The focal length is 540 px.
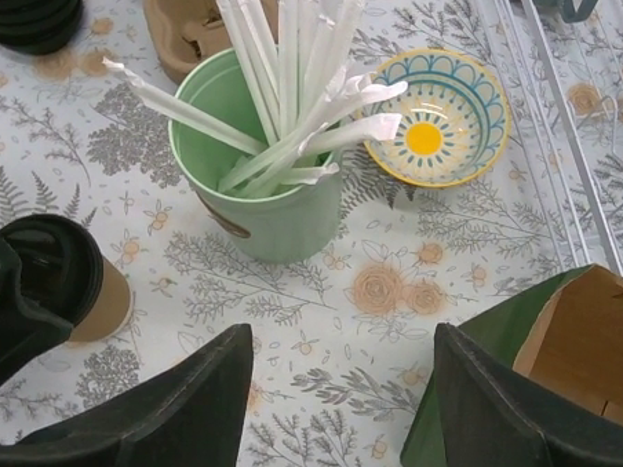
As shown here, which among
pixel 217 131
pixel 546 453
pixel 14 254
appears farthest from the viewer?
pixel 217 131

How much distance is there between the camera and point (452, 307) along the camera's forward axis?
1.466ft

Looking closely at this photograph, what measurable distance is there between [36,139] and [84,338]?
0.642 feet

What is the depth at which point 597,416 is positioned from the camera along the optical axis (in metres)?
0.081

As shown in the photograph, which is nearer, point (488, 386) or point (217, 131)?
point (488, 386)

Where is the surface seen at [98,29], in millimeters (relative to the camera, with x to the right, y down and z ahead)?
(-200, -192, 535)

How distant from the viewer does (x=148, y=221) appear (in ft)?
1.575

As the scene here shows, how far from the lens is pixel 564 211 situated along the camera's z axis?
0.467m

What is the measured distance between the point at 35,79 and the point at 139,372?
0.955ft

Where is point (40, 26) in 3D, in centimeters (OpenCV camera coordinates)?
(-23.2, -17.7, 48.9)

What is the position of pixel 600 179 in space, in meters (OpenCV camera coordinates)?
(0.260, -0.048, 0.473)

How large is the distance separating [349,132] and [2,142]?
14.45 inches

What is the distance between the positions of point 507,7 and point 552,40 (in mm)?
53

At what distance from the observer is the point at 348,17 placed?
29.7 centimetres

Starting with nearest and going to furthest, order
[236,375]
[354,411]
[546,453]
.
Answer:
1. [546,453]
2. [236,375]
3. [354,411]

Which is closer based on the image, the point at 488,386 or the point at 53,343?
the point at 488,386

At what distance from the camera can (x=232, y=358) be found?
0.123 metres

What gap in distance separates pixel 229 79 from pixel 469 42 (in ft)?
0.881

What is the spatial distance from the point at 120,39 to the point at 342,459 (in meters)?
0.430

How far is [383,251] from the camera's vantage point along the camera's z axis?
463 millimetres

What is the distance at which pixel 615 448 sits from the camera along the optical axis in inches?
2.48

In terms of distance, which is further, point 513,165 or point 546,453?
point 513,165

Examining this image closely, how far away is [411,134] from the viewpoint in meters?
0.481
